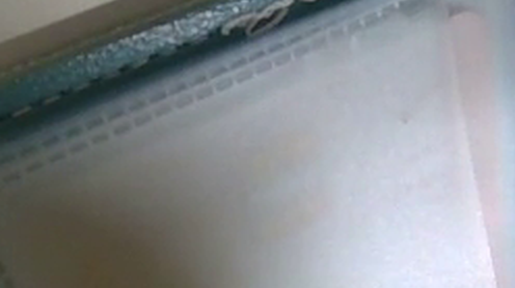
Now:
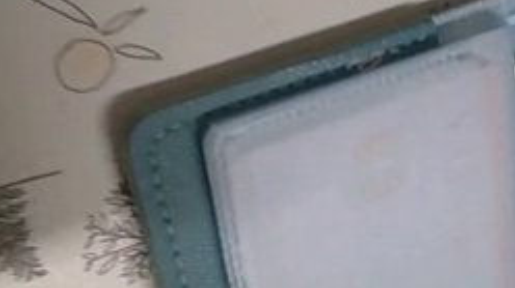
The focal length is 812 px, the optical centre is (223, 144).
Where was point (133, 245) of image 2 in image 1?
out of view
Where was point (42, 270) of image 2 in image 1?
out of view
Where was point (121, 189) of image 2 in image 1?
out of view
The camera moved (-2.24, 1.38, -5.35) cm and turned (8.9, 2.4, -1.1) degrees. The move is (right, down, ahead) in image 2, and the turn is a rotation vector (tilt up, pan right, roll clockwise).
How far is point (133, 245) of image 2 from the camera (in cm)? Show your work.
Match in image 1: out of view, so can't triangulate
Estimated depth ~ 12.8 cm
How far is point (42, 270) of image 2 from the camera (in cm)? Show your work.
Match in image 1: out of view, so can't triangulate
Estimated depth ~ 12.2 cm
